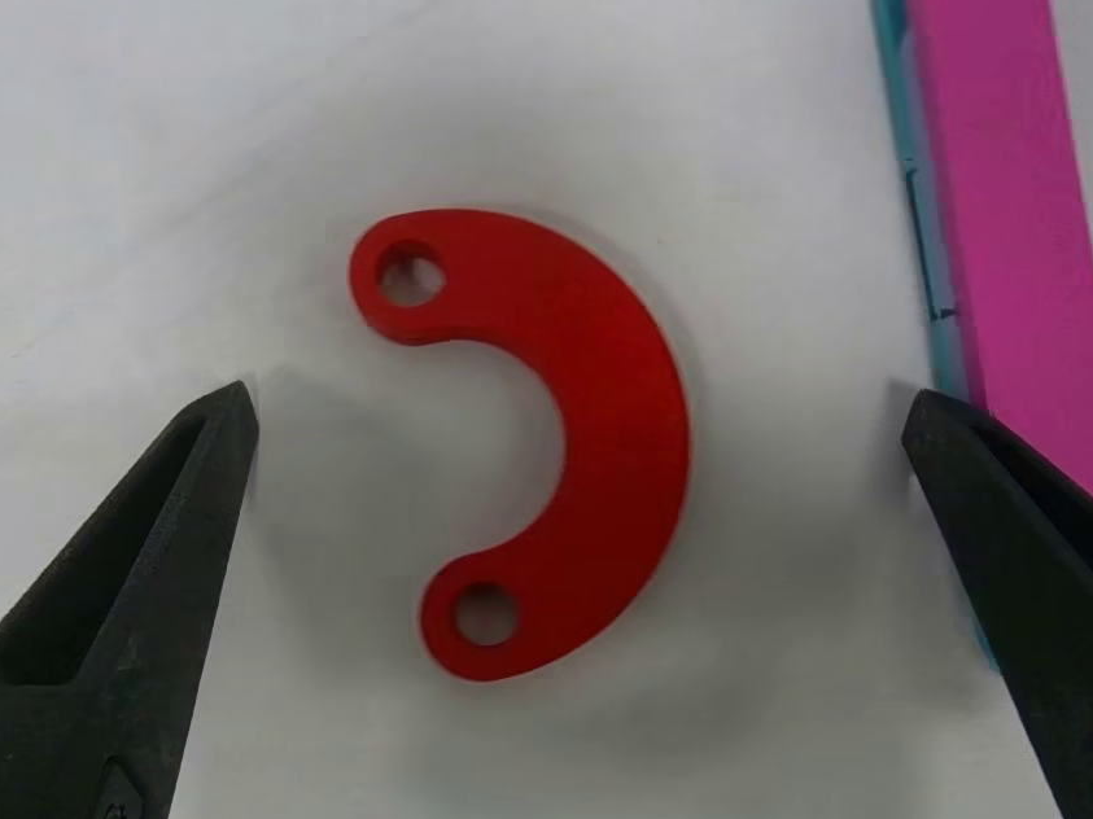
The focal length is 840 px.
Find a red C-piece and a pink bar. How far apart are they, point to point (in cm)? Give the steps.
Red C-piece: pixel (536, 301), depth ≈ 12.3 cm
Pink bar: pixel (984, 42), depth ≈ 12.3 cm
Offset across the image ≈ 7.7 cm
Depth offset = 12.3 − 12.3 = 0.0 cm
Total distance = √(offset across the image² + depth offset²) = √(7.7² + 0.0²) = 7.7 cm
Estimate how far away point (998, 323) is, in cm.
12.1
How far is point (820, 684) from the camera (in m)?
0.127
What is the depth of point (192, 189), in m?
0.130
